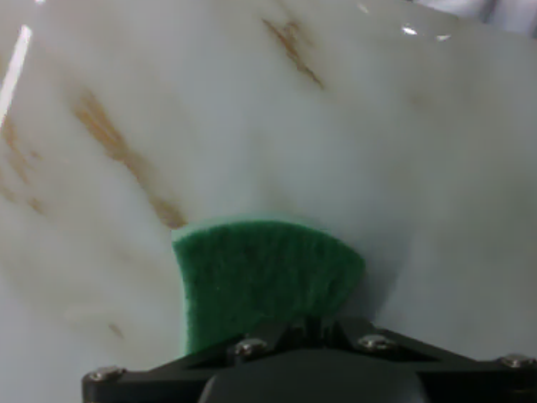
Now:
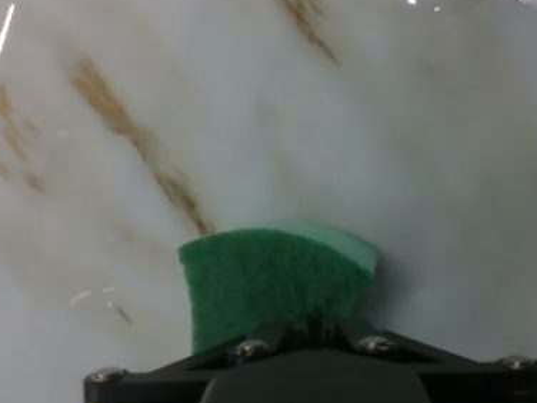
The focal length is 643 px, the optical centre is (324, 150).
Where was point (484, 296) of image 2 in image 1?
[472, 321]
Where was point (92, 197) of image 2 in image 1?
[92, 222]
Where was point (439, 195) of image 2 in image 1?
[425, 219]
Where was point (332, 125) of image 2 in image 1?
[321, 151]
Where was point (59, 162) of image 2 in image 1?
[61, 188]
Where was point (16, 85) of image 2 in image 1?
[23, 115]
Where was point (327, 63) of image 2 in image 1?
[316, 92]
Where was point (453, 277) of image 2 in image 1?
[441, 302]
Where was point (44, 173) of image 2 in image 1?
[48, 199]
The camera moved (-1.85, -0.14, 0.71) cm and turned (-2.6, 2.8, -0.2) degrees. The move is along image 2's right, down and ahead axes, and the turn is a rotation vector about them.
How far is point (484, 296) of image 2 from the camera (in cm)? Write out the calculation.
Same point in image 1: (472, 321)
Lens distortion: small
Without the rotation = (472, 321) rotated by (2.6, -2.8, 0.2) degrees = (437, 289)
Disparity in x = 437 - 484 = -47 px
Pixels from centre = 437 - 324 = 113 px
Depth = (focal length * move right - pixels from centre * move ahead) / disparity = (643 * (-1.85) - 113 * 0.71) / (-47) = (-1189.55 - 80.23) / (-47) = -1269.78 / (-47) = 27.0 cm
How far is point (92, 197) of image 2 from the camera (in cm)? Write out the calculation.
Same point in image 1: (92, 222)
Lens distortion: small
Without the rotation = (92, 222) rotated by (2.6, -2.8, 0.2) degrees = (57, 193)
Disparity in x = 57 - 92 = -35 px
Pixels from centre = 57 - 324 = -267 px
Depth = (focal length * move right - pixels from centre * move ahead) / disparity = (643 * (-1.85) - (-267) * 0.71) / (-35) = (-1189.55 - (-189.57)) / (-35) = -999.98 / (-35) = 28.6 cm
